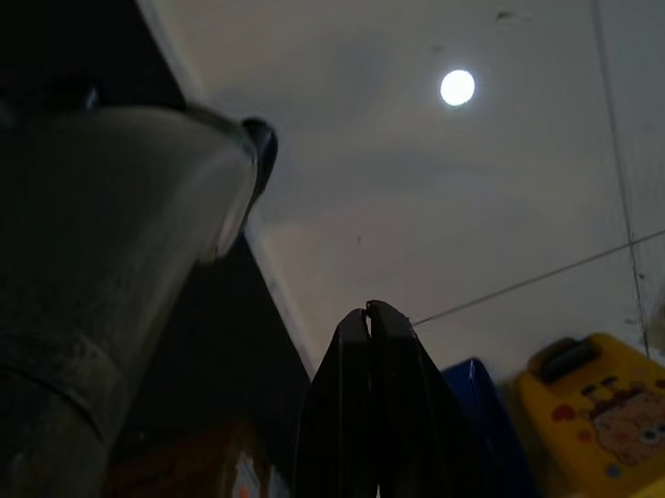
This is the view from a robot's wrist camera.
From where the camera sits, does the spot at pixel (611, 168) lie nearer than the spot at pixel (67, 462)? Yes or no? no
Does the spot at pixel (20, 467) sit beyond the 3in mark from the camera? Yes or no? yes
Find out if the spot at pixel (356, 356) is farther than 5in from the camera
Yes or no? no
What's the depth to the spot at pixel (32, 427)? roughly 5.3in
Is the spot at pixel (546, 288) nearer than 10in to the camera or not? Yes or no? no
Estimate how far from the lens the spot at pixel (605, 431) is. roughly 22.3in
Find the real distance, not the image one, between the spot at pixel (356, 356) and the spot at pixel (67, 462). roughly 4.9in
